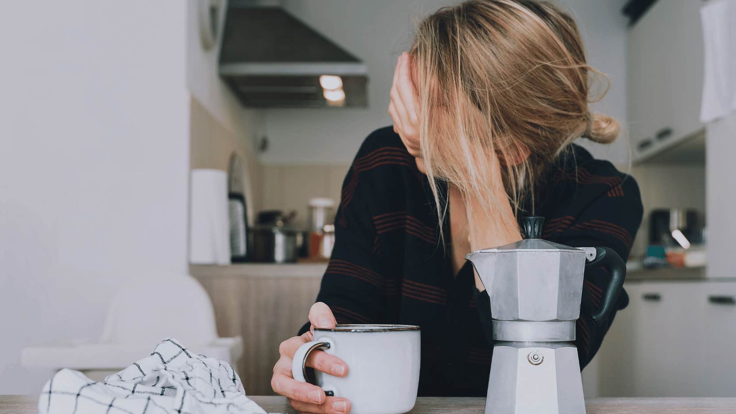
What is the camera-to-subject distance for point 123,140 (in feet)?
6.12

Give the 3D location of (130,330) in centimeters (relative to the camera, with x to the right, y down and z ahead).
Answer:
(-53, 27, 153)

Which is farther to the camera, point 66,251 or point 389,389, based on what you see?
point 66,251

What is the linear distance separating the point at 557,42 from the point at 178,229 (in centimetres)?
133

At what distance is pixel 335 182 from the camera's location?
11.0 feet

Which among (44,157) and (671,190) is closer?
(44,157)

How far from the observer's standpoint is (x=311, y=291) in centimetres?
192

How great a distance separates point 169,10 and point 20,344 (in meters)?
0.97

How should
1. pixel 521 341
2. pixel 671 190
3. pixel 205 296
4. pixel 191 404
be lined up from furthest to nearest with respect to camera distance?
pixel 671 190 → pixel 205 296 → pixel 521 341 → pixel 191 404

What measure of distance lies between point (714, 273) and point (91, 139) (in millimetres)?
1929

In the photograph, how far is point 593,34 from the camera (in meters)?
3.34

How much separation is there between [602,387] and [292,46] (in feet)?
5.87

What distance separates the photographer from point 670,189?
330 centimetres

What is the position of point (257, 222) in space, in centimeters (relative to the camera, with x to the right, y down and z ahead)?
(-46, 6, 290)

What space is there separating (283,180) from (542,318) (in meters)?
2.85

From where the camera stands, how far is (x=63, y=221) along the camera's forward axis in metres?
1.83

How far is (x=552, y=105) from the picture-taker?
826 millimetres

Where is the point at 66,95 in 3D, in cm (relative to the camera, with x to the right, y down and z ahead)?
(-81, -30, 184)

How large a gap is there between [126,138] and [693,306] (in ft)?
6.07

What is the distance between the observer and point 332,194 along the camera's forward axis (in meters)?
3.36

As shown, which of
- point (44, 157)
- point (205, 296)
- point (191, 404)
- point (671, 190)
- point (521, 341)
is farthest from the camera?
point (671, 190)

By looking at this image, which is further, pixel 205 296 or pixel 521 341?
pixel 205 296

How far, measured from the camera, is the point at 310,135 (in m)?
3.38
